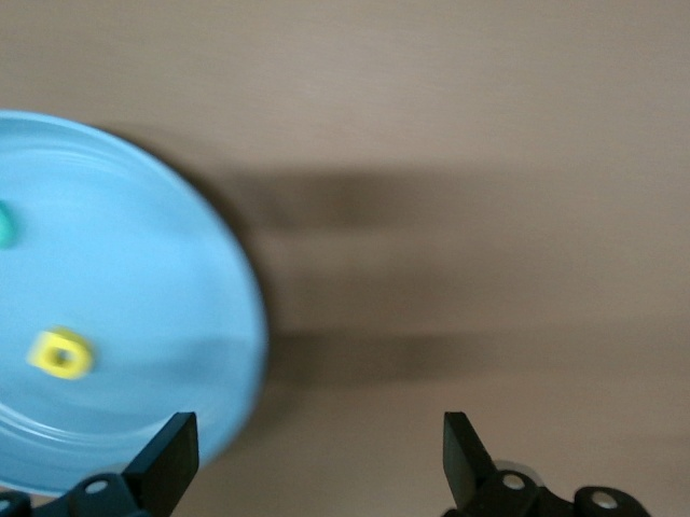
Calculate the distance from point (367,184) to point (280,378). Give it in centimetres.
11.6
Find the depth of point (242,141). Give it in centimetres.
19.5
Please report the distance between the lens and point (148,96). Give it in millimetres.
189
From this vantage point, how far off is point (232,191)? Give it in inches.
7.9
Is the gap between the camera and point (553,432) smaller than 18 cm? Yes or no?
No
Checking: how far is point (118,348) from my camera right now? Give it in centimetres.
21.9
